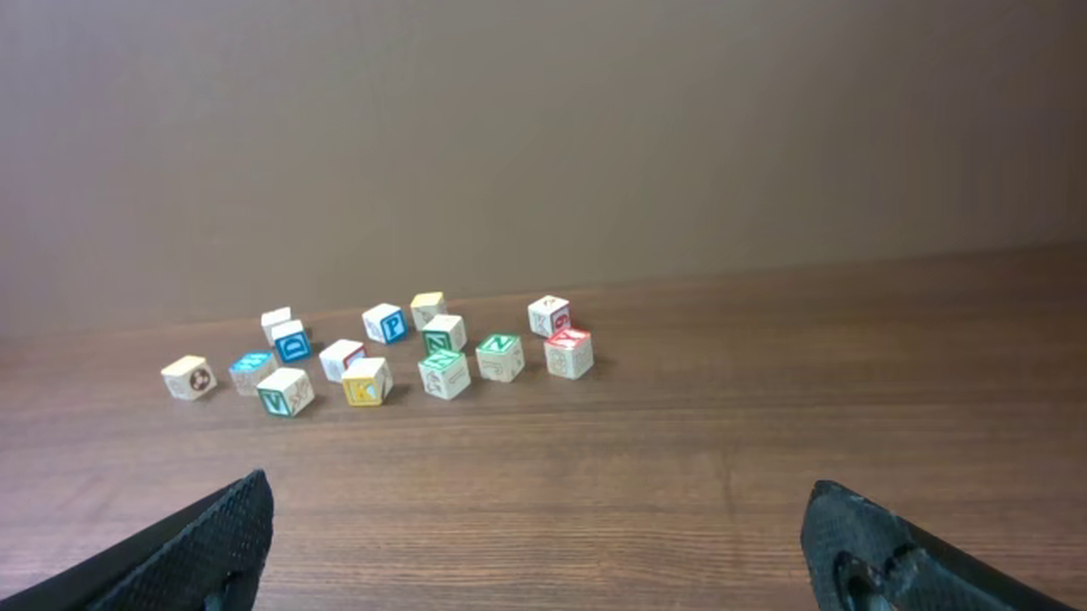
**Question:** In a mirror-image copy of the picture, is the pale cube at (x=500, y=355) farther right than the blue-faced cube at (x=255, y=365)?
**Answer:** no

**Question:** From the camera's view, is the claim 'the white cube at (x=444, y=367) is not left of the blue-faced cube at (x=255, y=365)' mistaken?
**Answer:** no

